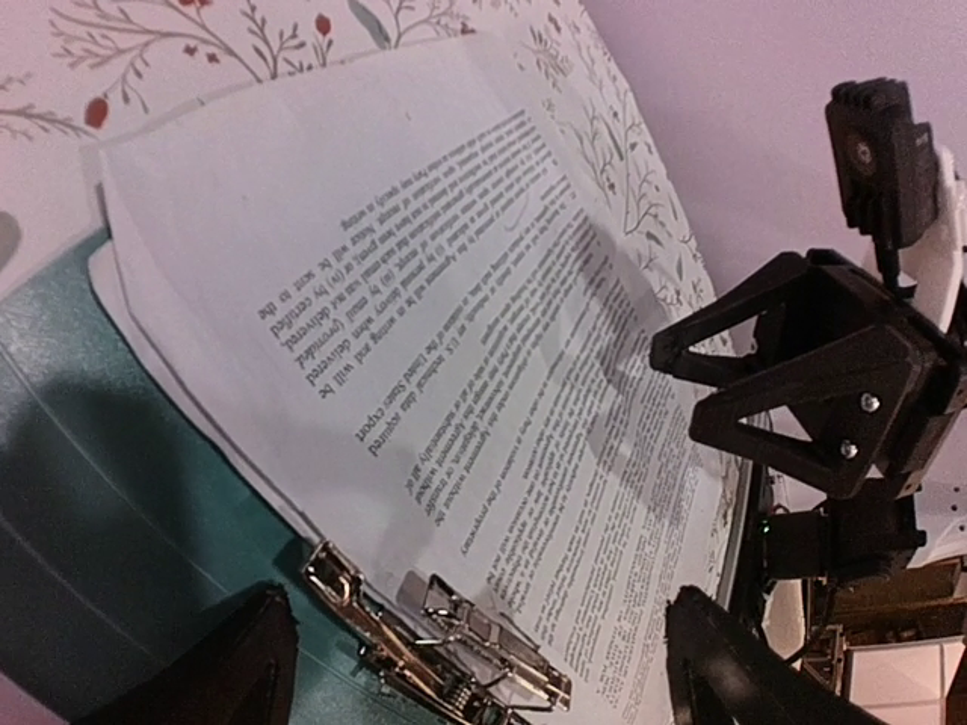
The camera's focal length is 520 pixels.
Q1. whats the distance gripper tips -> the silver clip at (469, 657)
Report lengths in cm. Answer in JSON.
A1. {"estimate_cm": 3.7}

